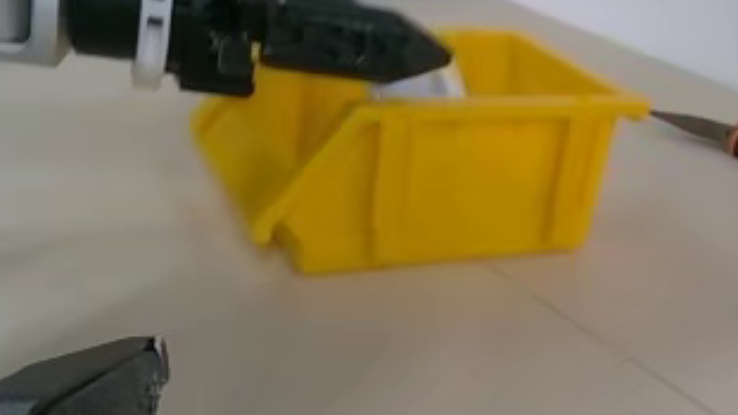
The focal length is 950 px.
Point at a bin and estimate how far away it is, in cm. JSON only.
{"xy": [338, 176], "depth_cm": 37.2}
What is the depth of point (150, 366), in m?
0.099
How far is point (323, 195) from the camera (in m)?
0.375
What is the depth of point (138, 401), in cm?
9.5
